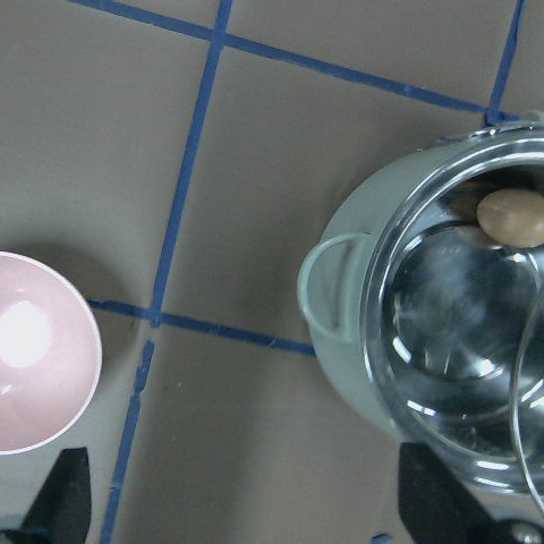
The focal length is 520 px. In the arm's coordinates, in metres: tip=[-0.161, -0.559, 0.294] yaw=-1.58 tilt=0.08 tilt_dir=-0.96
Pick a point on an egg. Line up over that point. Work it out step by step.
Egg: at (518, 218)
Spot straight below the gripper: (193, 319)
Error right in the picture ≈ 0.241 m
Error up in the picture ≈ 0.082 m
Picture right, in the arm's axes = (cos(yaw), sin(yaw)) = (cos(-1.58), sin(-1.58)) = (-0.009, -1.000)
Picture up, in the arm's axes = (-sin(yaw), cos(yaw)) = (1.000, -0.009)
Move = error right × picture right + error up × picture up = 0.241 × (-0.009, -1.000) + 0.082 × (1.000, -0.009) = (0.080, -0.242) m
Target = tip + move = (-0.161, -0.559) + (0.080, -0.242) = (-0.081, -0.801) m
Length of the move = √(0.080² + (-0.242)²) = 0.255 m
Already lined up (within 0.02 m)? 0.255 ≥ 0.02, so no
